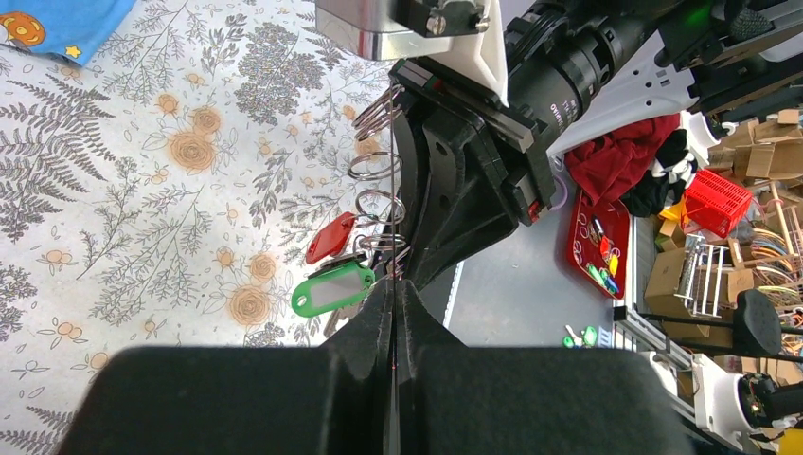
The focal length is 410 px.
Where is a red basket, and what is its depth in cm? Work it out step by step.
Location: (718, 199)
Endpoints: (701, 226), (728, 181)
Span in pixels = √((728 - 701)² + (226 - 181)²) = 52 px
Physical span ≈ 35.1 cm
Depth = focal length × physical span / span in pixels = 410 × 35.1 / 52 = 276.8 cm
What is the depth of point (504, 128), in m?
0.16
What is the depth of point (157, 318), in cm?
36.4
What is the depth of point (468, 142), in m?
0.16
